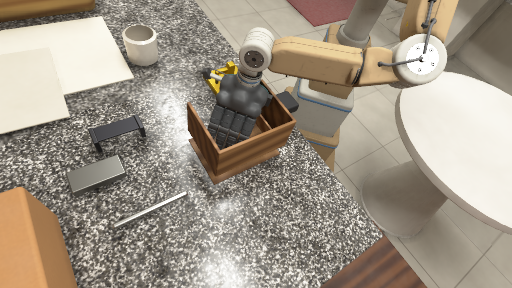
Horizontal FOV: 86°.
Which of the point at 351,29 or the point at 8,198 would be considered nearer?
the point at 8,198

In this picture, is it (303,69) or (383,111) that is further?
(383,111)

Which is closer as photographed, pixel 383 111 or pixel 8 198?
pixel 8 198

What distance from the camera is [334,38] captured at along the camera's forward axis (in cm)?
108.0

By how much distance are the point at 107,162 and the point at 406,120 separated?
112.1 centimetres

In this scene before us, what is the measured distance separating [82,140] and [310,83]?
35.08 inches

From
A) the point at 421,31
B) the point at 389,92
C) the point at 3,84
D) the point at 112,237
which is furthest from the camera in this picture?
the point at 389,92

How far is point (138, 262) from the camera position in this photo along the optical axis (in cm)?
58.9

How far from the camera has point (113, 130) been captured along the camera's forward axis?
0.692m

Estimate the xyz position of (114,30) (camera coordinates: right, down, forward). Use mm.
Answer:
(-506, -406, 980)

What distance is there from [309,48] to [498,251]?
2076 mm

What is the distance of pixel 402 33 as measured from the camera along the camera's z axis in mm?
594

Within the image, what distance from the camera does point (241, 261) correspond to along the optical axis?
0.630 meters

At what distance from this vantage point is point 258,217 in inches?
27.39

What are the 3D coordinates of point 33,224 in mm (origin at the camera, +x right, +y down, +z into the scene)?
(-371, 134, 457)

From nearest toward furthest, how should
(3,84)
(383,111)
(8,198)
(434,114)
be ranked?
(8,198) → (3,84) → (434,114) → (383,111)

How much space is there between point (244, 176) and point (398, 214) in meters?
1.233

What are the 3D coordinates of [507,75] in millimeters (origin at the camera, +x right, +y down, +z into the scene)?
(2500, -681, 2723)

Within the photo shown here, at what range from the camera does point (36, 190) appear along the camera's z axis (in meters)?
0.631

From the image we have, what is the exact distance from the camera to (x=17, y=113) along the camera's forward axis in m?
0.714

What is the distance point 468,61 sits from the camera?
2.952m

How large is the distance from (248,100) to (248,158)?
0.147 metres

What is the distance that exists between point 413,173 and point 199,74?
1245mm
